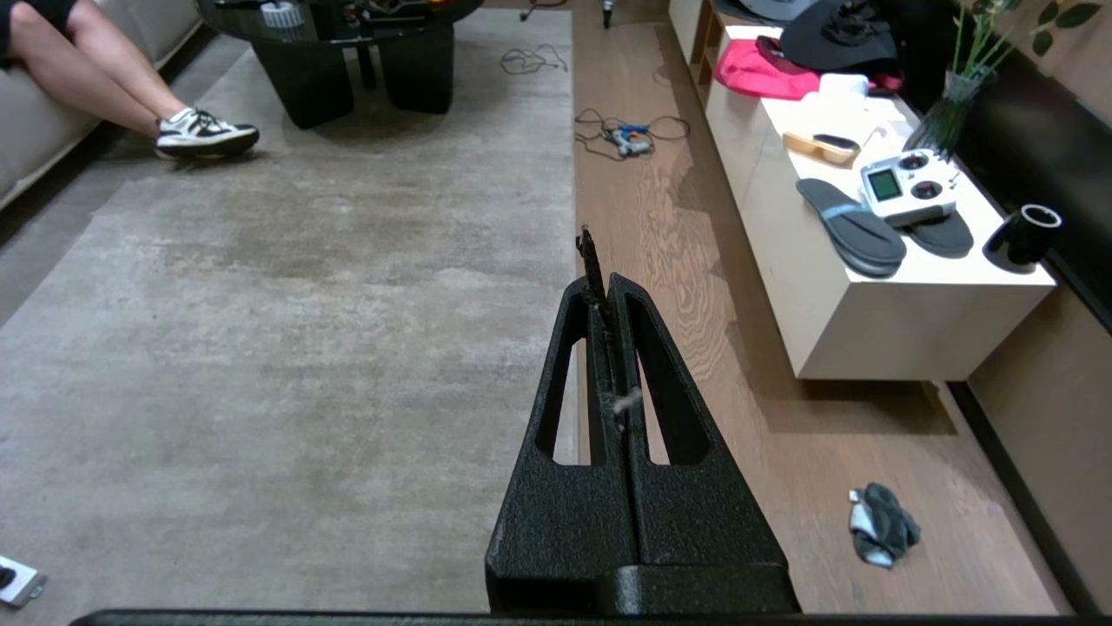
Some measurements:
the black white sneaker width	142mm.
